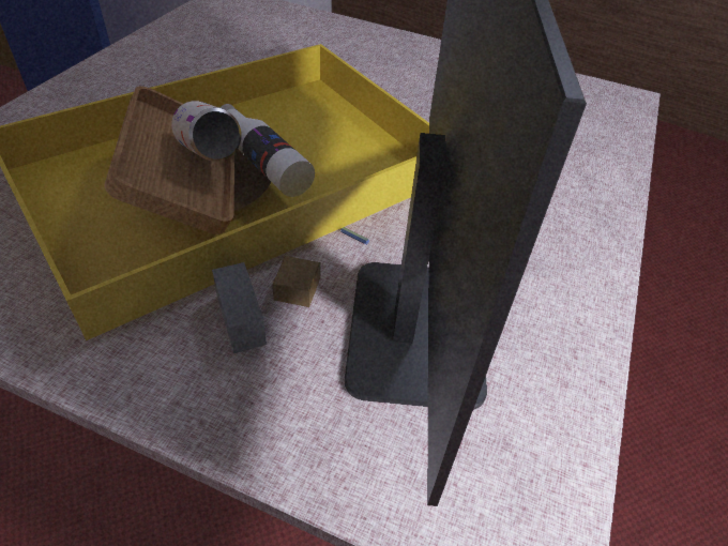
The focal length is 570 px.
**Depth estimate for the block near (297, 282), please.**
74.5 centimetres

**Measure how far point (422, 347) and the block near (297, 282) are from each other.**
18.1 centimetres

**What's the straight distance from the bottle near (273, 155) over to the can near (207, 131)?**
9.8 centimetres

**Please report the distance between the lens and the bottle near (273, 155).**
83.5 centimetres

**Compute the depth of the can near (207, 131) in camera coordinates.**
79.2 centimetres

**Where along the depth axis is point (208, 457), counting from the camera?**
61.4 centimetres

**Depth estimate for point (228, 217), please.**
78.6 centimetres

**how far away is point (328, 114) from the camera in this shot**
108.3 centimetres

